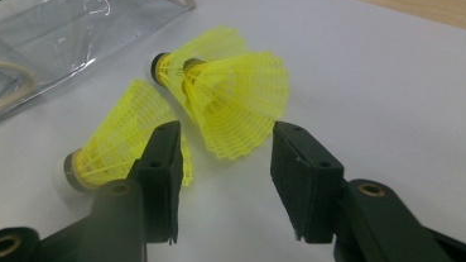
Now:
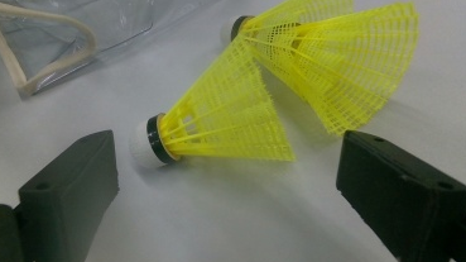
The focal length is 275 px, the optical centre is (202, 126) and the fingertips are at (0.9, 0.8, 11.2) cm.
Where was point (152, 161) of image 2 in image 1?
[72, 192]
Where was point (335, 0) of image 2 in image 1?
[230, 41]
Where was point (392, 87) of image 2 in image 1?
[279, 113]
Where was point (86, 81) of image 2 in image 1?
[27, 116]
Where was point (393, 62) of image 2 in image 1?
[277, 93]
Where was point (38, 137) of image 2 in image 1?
out of view
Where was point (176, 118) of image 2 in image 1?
[86, 154]
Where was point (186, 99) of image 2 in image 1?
[95, 136]
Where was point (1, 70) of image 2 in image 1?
out of view
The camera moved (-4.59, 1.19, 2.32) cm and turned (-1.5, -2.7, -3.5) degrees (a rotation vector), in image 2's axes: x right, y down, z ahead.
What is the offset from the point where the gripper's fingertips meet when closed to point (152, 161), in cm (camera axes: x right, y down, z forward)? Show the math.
Same point in image 1: (72, 192)
Lens distortion: small
Corrected for the turn = (72, 192) rotated by (1.5, 2.7, 3.5) degrees = (85, 176)
Disparity in x = 85 - 152 = -67 px
Pixels from centre = 85 - 202 = -117 px
Depth = (focal length * move right - pixels from centre * move ahead) / disparity = (275 * (-4.59) - (-117) * 2.32) / (-67) = (-1262.25 - (-271.44)) / (-67) = -990.81 / (-67) = 14.8 cm
Right of the camera = (x - centre x) * depth / focal length = (152 - 202) * 14.8 / 275 = -2.7 cm
Down from the camera = (y - centre y) * depth / focal length = (161 - 126) * 14.8 / 275 = 1.9 cm
Offset = (right, down, depth) - fingertips = (-2.7, 1.9, 14.8) - (0.9, 0.8, 11.2) = (-3.6, 1.1, 3.6) cm
Is that point where the fingertips would close? no
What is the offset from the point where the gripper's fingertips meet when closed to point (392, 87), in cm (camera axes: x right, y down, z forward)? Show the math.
Same point in image 1: (279, 113)
Lens distortion: small
Corrected for the turn = (279, 113) rotated by (1.5, 2.7, 3.5) degrees = (294, 111)
Disparity in x = 294 - 392 = -98 px
Pixels from centre = 294 - 202 = 92 px
Depth = (focal length * move right - pixels from centre * move ahead) / disparity = (275 * (-4.59) - 92 * 2.32) / (-98) = (-1262.25 - 213.44) / (-98) = -1475.69 / (-98) = 15.1 cm
Right of the camera = (x - centre x) * depth / focal length = (392 - 202) * 15.1 / 275 = 10.4 cm
Down from the camera = (y - centre y) * depth / focal length = (87 - 126) * 15.1 / 275 = -2.1 cm
Offset = (right, down, depth) - fingertips = (10.4, -2.1, 15.1) - (0.9, 0.8, 11.2) = (9.5, -2.9, 3.9) cm
Is that point where the fingertips would close? no
